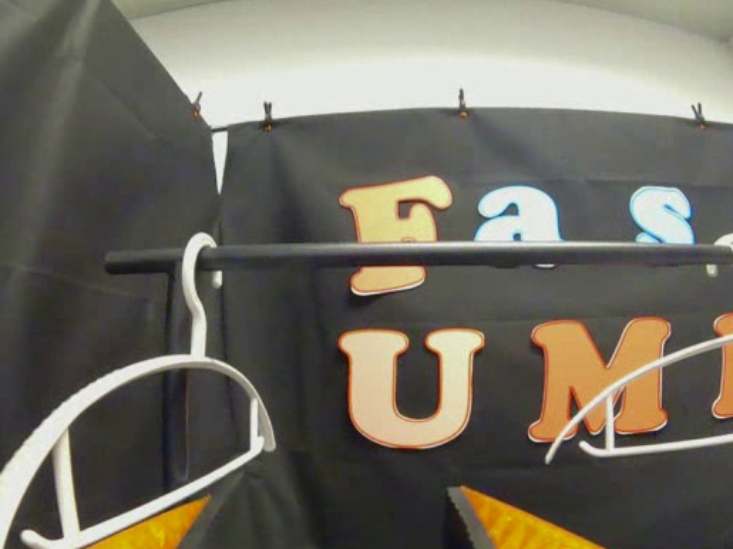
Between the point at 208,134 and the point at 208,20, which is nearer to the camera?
the point at 208,134

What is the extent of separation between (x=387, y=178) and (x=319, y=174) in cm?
18.3

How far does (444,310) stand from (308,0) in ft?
7.58

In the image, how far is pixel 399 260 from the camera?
30.1cm

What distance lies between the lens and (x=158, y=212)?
832mm

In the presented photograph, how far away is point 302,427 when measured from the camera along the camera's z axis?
98.2 cm

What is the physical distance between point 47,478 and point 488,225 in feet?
3.39

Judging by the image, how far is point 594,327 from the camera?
35.27 inches

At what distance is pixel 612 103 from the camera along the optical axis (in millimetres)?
1205

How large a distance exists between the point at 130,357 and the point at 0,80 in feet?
1.73

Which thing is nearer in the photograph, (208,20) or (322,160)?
(322,160)

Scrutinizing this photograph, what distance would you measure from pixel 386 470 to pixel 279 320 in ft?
1.50

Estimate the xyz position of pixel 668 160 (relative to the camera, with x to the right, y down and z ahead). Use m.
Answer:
(0.871, -0.379, 1.062)

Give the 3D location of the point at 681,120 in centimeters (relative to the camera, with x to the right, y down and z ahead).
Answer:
(98.7, -55.2, 109.1)

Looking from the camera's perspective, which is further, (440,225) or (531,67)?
(531,67)

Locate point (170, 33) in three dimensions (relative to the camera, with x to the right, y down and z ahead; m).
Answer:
(-1.107, -1.619, 2.125)

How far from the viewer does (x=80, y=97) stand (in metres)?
0.57

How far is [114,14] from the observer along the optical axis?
2.140 ft

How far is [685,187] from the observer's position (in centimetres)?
101.4

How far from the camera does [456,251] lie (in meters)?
0.30

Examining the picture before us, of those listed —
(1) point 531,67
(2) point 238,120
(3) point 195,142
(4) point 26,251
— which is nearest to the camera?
(4) point 26,251

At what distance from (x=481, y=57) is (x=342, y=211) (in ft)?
4.98

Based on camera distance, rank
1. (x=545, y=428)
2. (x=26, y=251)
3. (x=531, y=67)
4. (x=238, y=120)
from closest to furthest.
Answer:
1. (x=26, y=251)
2. (x=545, y=428)
3. (x=238, y=120)
4. (x=531, y=67)
